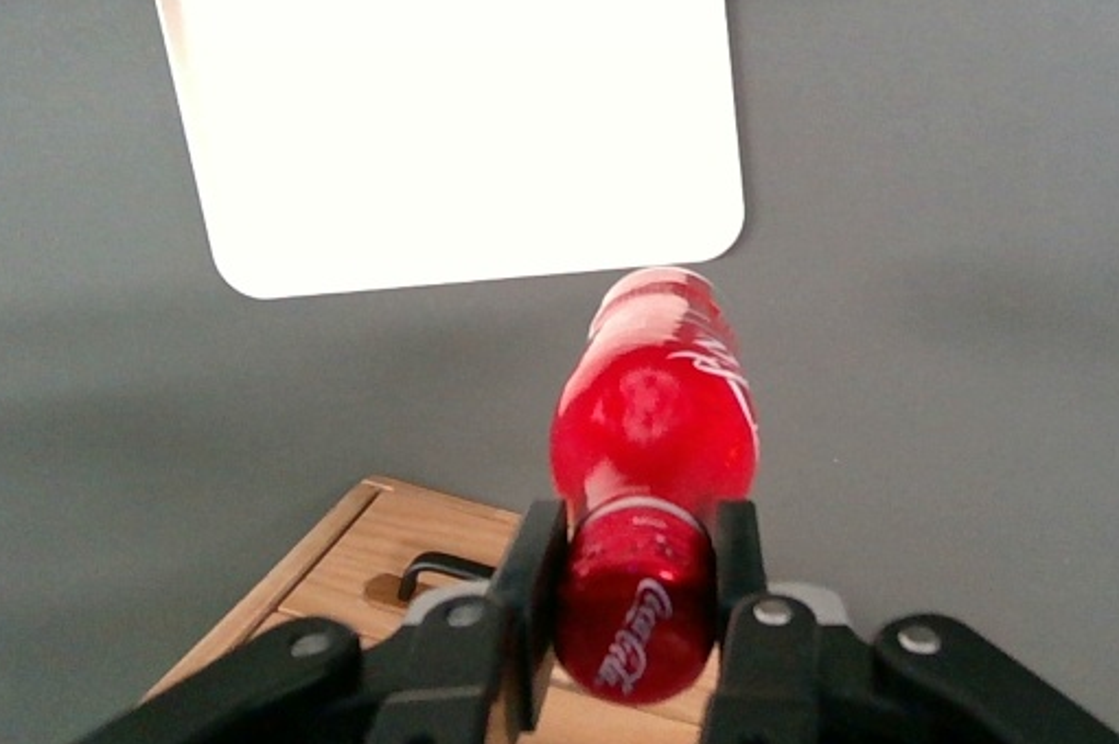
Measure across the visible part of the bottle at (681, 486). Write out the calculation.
Real size ≈ 4.2 cm
Edge pixels: (555, 486), (750, 486)
Size in the image = 750 - 555 = 195 px
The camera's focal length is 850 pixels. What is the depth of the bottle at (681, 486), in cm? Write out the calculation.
Distance from the camera = focal length · real size / size in the image = 850 · 4.2 / 195 = 18.3 cm
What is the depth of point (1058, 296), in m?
0.577
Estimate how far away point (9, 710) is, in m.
0.697
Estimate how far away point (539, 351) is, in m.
0.605
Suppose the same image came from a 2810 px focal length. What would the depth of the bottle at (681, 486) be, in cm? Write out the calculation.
Distance from the camera = focal length · real size / size in the image = 2810 · 4.2 / 195 = 60.5 cm
